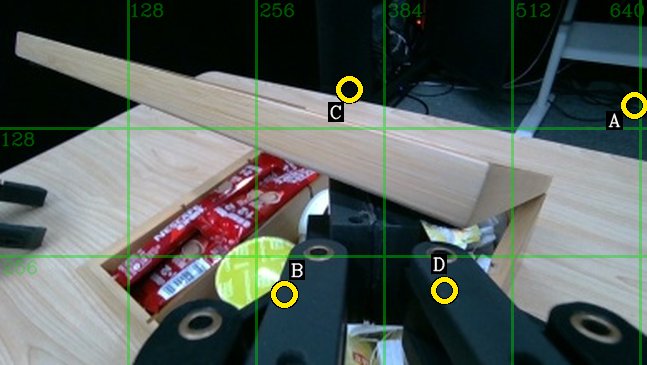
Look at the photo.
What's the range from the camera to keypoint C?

Approximately 157.5 centimeters.

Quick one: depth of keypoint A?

Looks like 161.9 centimeters.

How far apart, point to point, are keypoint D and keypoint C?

157.3 centimeters or so.

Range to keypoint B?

It's roughly 6.1 centimeters from the lens.

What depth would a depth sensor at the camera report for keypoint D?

Around 6.2 centimeters.

